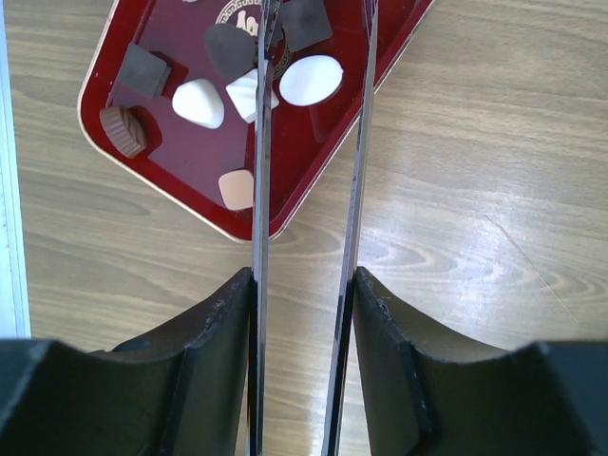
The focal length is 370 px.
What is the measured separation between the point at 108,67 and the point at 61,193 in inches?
4.50

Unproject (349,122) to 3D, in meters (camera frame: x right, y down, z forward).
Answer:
(0.027, -0.071, 0.242)

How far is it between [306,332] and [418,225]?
0.416ft

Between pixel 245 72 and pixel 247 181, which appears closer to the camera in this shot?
pixel 245 72

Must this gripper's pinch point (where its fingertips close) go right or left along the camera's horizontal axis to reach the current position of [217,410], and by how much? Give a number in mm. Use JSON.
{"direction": "left", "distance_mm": 19}

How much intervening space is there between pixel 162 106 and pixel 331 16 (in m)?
0.132

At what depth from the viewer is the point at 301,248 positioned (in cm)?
28.6

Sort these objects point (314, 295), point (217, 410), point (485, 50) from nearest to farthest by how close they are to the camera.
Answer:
1. point (217, 410)
2. point (485, 50)
3. point (314, 295)

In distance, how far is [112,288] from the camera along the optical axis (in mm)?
322

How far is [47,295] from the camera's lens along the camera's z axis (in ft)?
1.097

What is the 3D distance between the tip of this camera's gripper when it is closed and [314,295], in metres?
0.152

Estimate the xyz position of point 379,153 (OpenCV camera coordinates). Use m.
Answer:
(0.050, -0.054, 0.257)

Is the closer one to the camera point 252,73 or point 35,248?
point 252,73

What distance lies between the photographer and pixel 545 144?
0.241 m

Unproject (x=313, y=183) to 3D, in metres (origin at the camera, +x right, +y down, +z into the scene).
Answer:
(0.004, -0.031, 0.248)

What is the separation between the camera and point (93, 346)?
345 millimetres

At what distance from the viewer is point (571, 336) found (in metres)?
0.278

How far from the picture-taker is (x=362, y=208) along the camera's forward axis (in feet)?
0.885

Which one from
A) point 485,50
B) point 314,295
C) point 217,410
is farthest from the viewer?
point 314,295

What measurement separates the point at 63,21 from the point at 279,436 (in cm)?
38.1

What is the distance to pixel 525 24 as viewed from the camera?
0.223m

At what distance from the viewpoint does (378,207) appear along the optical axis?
268 mm

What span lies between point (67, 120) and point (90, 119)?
1.47 inches

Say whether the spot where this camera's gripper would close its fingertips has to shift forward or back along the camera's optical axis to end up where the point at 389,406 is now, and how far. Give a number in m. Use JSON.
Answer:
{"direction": "back", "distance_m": 0.066}

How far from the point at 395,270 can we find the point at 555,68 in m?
0.165

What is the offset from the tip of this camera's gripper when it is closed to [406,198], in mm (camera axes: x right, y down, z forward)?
(72, -41, 114)
